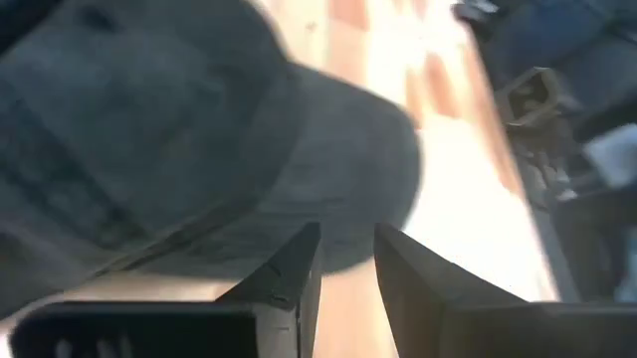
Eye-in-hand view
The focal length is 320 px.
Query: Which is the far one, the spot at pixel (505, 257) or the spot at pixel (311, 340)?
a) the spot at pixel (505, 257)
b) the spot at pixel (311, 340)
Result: a)
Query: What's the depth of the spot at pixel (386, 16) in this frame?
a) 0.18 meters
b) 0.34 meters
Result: b)
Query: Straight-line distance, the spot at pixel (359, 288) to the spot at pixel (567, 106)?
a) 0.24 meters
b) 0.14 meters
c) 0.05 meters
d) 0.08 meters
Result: a)
